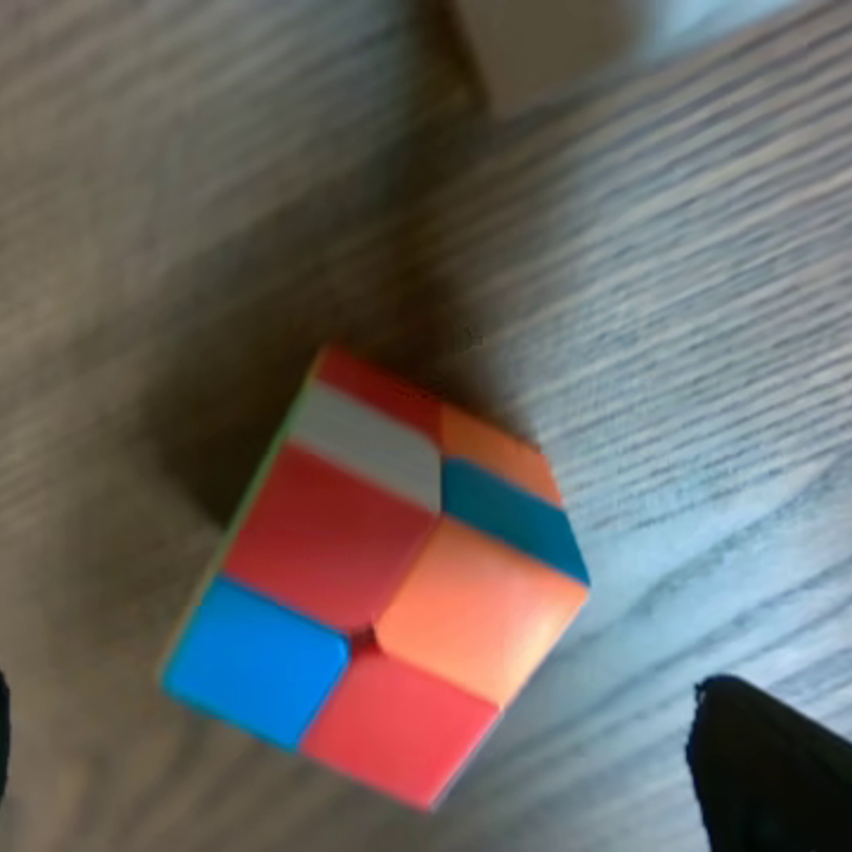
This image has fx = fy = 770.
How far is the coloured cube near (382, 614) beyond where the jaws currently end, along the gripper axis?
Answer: ~1.8 centimeters
